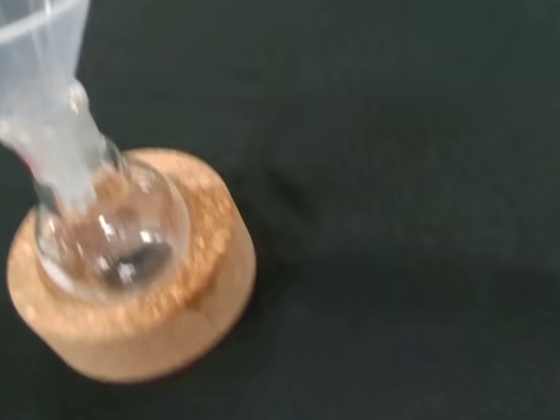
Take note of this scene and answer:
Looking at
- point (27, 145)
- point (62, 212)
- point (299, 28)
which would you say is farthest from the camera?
point (299, 28)

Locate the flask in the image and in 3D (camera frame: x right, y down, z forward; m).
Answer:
(108, 234), at (-0.053, 0.007, 0.246)

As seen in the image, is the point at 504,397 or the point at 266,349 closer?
the point at 504,397

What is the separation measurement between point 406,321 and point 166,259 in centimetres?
8.1

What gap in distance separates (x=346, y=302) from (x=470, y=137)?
85 mm

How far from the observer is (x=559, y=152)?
0.282 m

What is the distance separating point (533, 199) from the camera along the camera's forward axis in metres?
0.272

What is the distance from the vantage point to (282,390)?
9.82 inches

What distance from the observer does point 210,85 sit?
349 mm

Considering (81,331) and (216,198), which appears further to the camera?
(216,198)

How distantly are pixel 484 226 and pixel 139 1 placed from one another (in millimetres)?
227

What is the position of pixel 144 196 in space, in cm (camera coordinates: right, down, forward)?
(-4.4, -0.5, 25.3)

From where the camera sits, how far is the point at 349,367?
0.817 feet

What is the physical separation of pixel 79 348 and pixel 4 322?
55mm

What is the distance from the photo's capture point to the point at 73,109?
8.69 inches

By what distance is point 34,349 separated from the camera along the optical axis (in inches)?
11.07

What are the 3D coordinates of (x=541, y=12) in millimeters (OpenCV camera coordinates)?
(113, -86, 330)

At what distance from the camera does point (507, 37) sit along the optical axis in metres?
0.325
